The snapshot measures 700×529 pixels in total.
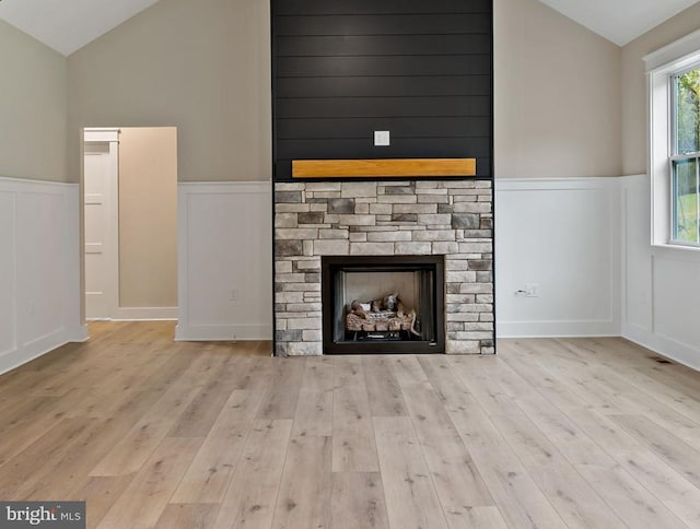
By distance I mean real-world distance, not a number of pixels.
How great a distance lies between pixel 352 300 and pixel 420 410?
6.43ft

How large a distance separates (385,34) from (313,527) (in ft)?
13.7

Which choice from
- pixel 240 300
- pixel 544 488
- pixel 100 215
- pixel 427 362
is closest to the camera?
pixel 544 488

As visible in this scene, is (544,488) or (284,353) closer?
(544,488)

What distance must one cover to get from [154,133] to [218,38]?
1.77 meters

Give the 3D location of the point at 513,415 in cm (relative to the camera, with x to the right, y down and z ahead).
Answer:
(91, 84, 374)

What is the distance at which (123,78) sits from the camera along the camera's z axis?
6.07 m

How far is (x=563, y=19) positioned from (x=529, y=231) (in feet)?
6.32

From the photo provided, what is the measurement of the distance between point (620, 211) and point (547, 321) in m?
1.19

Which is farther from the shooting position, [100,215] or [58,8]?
[100,215]

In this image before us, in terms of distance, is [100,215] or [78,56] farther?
[100,215]

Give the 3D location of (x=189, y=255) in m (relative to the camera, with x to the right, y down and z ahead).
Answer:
(-1.46, -0.08, 6.13)

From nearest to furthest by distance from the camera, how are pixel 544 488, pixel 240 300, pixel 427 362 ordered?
pixel 544 488 < pixel 427 362 < pixel 240 300

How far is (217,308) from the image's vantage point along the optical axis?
618cm

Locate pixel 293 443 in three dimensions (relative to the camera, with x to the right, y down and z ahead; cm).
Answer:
(-28, 88, 332)

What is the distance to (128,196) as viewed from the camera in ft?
24.5

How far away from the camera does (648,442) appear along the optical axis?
328 centimetres

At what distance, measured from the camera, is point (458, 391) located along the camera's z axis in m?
4.29

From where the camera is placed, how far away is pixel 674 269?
516 centimetres

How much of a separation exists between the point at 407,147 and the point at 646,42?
7.09 feet

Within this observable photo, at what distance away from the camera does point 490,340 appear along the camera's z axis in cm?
548

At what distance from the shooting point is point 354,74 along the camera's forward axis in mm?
5469

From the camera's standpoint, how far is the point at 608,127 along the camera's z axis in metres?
6.08
